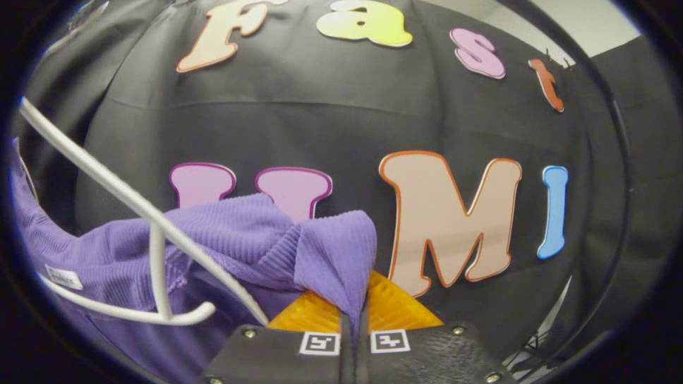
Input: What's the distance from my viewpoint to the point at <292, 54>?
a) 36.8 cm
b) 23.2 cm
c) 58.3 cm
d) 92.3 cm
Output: a
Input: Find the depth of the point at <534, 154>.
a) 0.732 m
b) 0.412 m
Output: b
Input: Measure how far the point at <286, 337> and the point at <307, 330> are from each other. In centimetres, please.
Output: 1.5 cm
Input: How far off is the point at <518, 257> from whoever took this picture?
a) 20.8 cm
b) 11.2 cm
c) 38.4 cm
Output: c
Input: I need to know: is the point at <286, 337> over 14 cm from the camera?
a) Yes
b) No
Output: b
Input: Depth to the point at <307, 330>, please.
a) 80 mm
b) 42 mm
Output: a
